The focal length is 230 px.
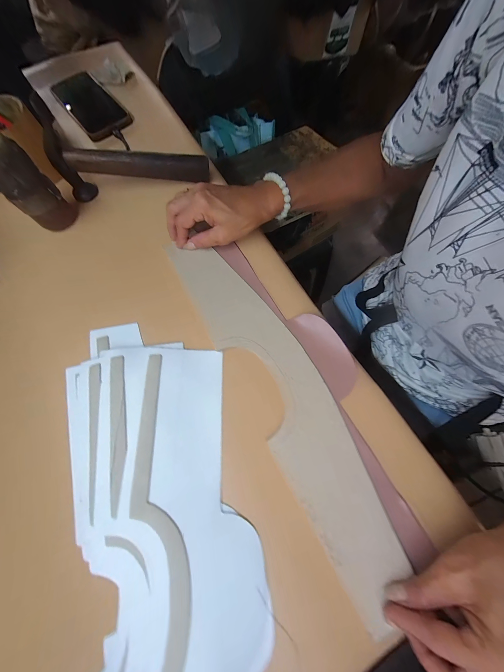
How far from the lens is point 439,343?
0.231 metres

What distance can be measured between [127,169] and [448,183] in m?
0.353

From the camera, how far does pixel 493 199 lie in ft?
0.487

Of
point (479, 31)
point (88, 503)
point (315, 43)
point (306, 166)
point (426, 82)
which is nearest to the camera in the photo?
point (479, 31)

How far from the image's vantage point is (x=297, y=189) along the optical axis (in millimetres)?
273

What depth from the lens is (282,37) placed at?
0.954m

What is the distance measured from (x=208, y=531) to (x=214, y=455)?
0.060 metres

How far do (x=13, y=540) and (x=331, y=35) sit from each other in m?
2.209

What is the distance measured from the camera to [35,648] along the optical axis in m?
0.441

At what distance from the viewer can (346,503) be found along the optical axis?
216 millimetres

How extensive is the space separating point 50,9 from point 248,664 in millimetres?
1621

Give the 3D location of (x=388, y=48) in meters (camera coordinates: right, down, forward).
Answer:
(0.844, -1.779, 1.429)

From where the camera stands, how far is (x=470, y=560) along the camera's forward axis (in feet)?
0.539

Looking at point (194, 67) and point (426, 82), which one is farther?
point (194, 67)

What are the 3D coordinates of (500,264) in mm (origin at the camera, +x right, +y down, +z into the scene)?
(164, -47, 152)

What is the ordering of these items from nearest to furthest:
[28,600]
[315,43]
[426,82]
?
[426,82]
[28,600]
[315,43]

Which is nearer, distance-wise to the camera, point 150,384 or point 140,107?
point 150,384

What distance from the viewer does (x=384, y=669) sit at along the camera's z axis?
0.180m

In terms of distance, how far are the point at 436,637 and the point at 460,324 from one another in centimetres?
22.0

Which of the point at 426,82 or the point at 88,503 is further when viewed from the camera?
the point at 88,503

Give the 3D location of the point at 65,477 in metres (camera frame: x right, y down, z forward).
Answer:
(-0.521, 0.397, 0.646)

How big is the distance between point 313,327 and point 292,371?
5.6 centimetres

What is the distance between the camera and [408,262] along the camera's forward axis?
0.221 meters
